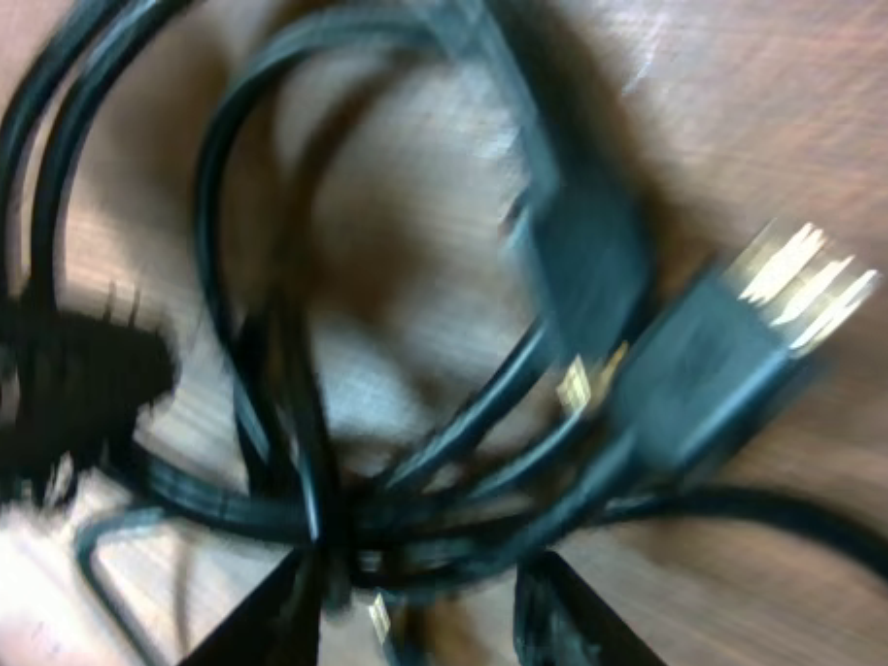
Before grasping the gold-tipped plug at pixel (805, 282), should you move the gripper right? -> yes
